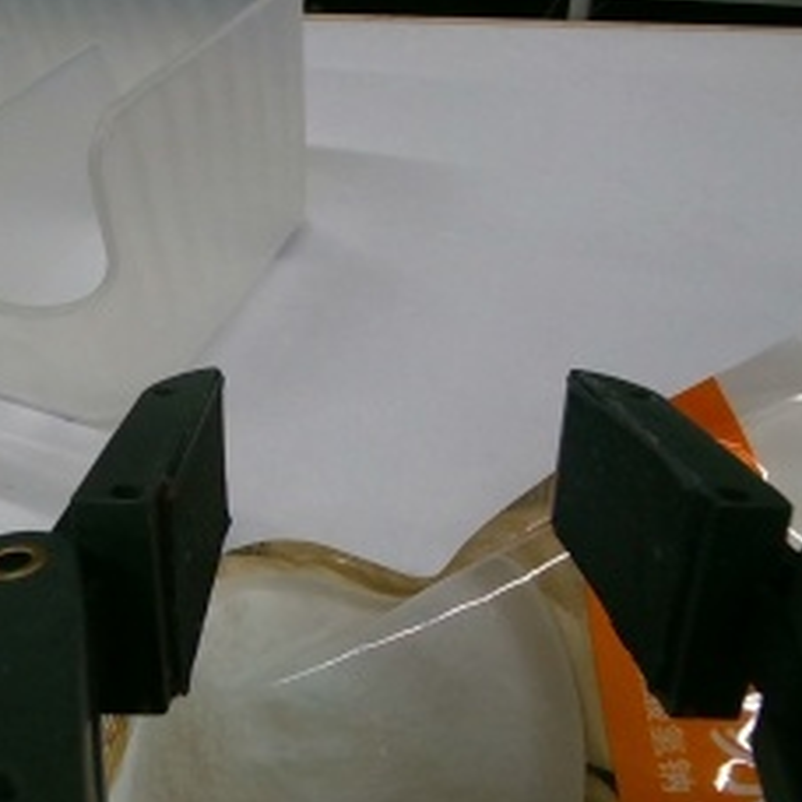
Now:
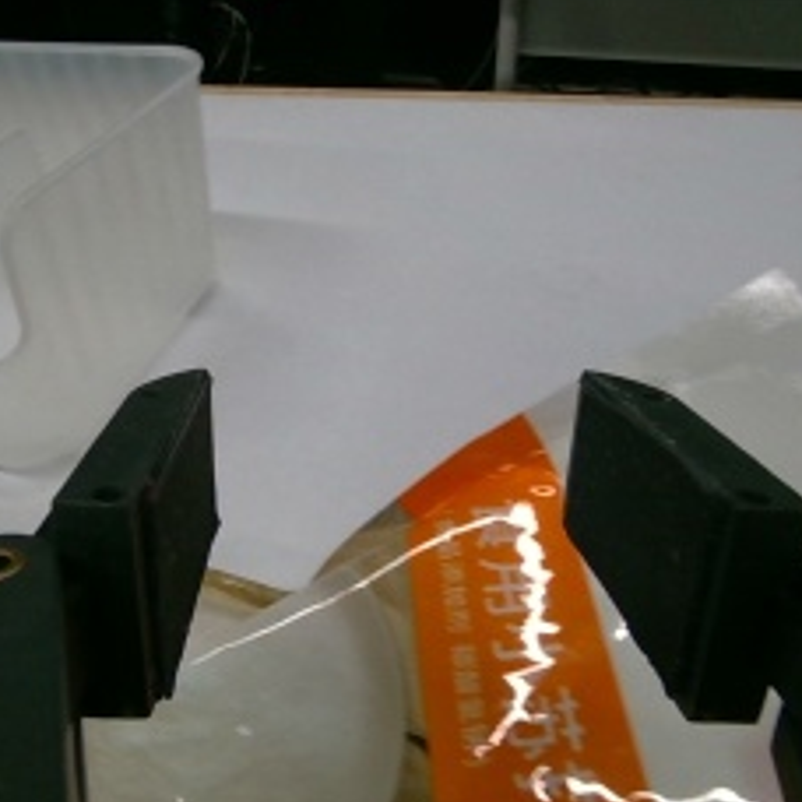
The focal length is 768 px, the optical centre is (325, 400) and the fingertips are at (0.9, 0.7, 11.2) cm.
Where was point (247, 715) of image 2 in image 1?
[393, 733]
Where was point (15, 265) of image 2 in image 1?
[105, 191]
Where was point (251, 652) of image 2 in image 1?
[393, 655]
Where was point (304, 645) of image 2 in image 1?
[457, 649]
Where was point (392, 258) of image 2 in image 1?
[499, 200]
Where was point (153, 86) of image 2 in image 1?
out of view
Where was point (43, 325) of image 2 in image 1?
[131, 261]
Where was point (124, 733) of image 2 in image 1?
[244, 748]
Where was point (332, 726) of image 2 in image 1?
[496, 751]
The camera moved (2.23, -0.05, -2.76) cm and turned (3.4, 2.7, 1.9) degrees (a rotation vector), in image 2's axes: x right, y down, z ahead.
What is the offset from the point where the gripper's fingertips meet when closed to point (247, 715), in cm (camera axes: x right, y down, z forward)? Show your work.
Match in image 1: (393, 733)
Lens distortion: small
Corrected for the turn = (393, 733) rotated by (-3.4, -2.7, -1.9) degrees = (370, 785)
Shift in x = 370 − 247 = 123 px
Pixels from centre = 370 − 325 = 45 px
Depth = (focal length × move right − pixels from centre × move ahead) / shift = (768 × 2.23 − 45 × (-2.76)) / 123 = (1712.64 − (-124.2)) / 123 = 1836.84 / 123 = 14.9 cm
Right of the camera = (x − centre x) × depth / focal length = (247 − 325) × 14.9 / 768 = -1.5 cm
Down from the camera = (y − centre y) × depth / focal length = (715 − 400) × 14.9 / 768 = 6.1 cm
From the fingertips = (right, down, depth) − fingertips = (-1.5, 6.1, 14.9) − (0.9, 0.7, 11.2) = (-2.4, 5.4, 3.7) cm
Is that point where the fingertips would close? no
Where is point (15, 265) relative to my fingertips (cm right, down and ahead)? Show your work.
Match in image 1: (105, 191)
Lens distortion: small
Corrected for the turn = (105, 191) rotated by (-3.4, -2.7, -1.9) degrees = (63, 244)
Shift in x = 63 − 15 = 48 px
Pixels from centre = 63 − 325 = -262 px
Depth = (focal length × move right − pixels from centre × move ahead) / shift = (768 × 2.23 − (-262) × (-2.76)) / 48 = (1712.64 − 723.12) / 48 = 989.52 / 48 = 20.6 cm
Right of the camera = (x − centre x) × depth / focal length = (15 − 325) × 20.6 / 768 = -8.3 cm
Down from the camera = (y − centre y) × depth / focal length = (265 − 400) × 20.6 / 768 = -3.6 cm
From the fingertips = (right, down, depth) − fingertips = (-8.3, -3.6, 20.6) − (0.9, 0.7, 11.2) = (-9.2, -4.3, 9.4) cm
Is that point where the fingertips would close? no
